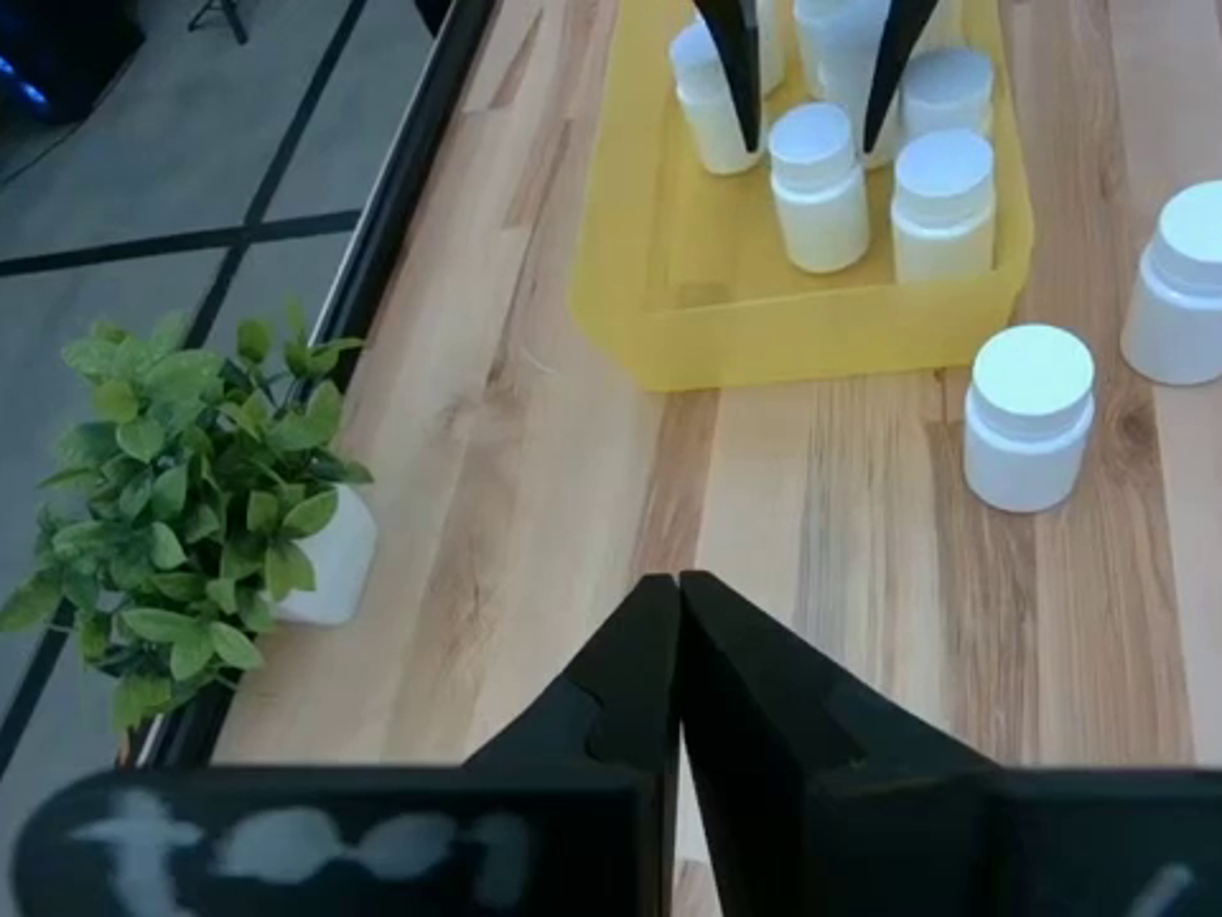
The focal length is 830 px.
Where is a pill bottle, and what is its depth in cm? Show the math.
Pixel: (945, 205)
Edges: (892, 206), (994, 206)
Size in pixels = 994 − 892 = 102 px
True size ≈ 3.8 cm
Distance = focal length × true size / size in pixels = 830 × 3.8 / 102 = 30.9 cm
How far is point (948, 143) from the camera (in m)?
0.318
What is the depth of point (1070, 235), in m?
0.363
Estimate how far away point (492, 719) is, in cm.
35.1
